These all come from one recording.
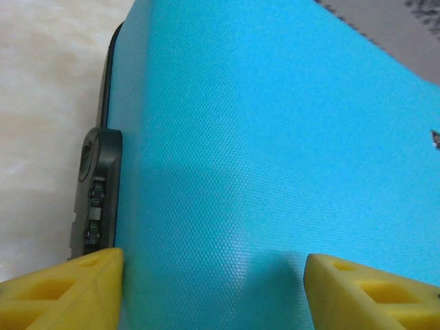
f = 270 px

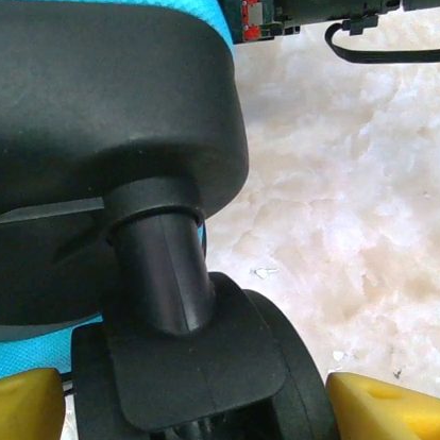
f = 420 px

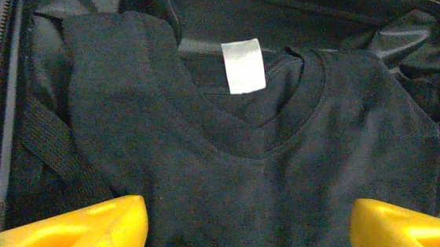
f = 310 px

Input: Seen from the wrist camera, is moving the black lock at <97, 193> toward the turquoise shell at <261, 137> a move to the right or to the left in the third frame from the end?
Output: right
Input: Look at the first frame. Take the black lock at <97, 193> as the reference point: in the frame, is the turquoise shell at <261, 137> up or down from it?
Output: up
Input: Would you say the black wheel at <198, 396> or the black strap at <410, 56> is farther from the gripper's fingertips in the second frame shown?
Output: black strap
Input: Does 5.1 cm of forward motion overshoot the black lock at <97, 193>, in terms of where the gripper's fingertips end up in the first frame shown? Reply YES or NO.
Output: YES.
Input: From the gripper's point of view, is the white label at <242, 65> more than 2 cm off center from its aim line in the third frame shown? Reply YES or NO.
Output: NO.
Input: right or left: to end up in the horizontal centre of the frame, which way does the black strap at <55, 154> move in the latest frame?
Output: right
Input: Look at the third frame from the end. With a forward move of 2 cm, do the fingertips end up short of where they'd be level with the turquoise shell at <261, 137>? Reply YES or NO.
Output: YES.
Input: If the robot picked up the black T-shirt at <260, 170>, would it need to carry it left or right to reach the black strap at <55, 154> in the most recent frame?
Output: left
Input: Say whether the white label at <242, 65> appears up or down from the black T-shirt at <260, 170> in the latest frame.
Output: up
